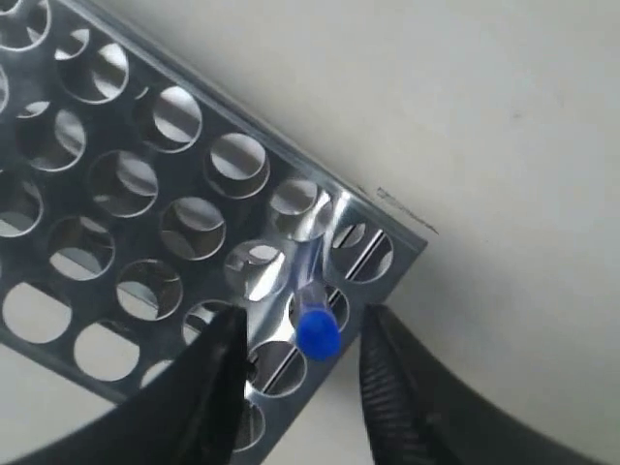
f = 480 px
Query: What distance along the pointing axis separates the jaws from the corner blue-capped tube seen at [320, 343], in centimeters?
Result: 1.2 centimeters
